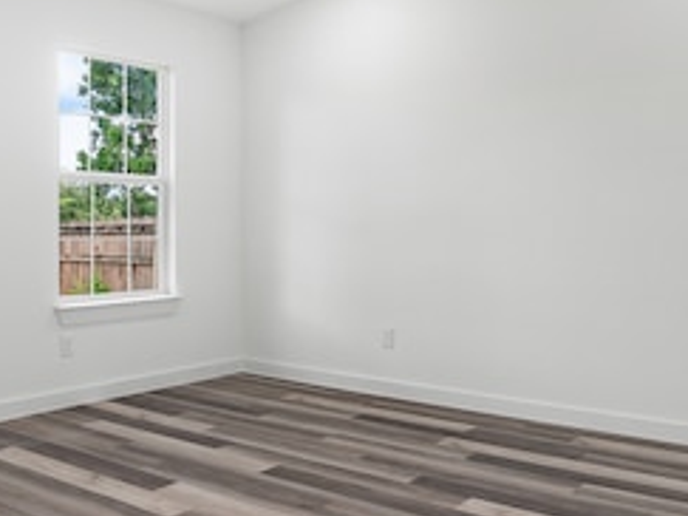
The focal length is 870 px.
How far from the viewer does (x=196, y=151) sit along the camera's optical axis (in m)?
5.86

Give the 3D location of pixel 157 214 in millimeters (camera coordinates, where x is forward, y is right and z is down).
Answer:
(5729, -1266, -302)

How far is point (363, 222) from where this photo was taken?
5.53 metres

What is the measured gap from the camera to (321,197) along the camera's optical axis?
18.8ft

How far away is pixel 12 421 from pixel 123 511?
1.71m

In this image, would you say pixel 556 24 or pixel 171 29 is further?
pixel 171 29

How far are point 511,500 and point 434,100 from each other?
8.27ft

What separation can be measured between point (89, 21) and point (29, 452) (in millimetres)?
2575

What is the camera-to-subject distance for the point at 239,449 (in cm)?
423

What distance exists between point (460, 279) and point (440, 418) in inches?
31.6

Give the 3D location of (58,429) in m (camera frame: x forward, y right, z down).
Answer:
(4.56, -1.53, 0.90)

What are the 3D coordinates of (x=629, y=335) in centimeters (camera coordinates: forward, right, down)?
(455, 143, 38)

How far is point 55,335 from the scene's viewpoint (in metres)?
5.03

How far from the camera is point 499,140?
4.95 m

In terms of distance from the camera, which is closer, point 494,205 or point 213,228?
point 494,205

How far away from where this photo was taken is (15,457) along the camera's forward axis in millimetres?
4014

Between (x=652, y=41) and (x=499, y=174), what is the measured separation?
3.45 feet

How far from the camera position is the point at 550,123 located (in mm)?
4766

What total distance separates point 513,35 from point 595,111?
659 mm

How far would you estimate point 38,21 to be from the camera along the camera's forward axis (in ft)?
15.9
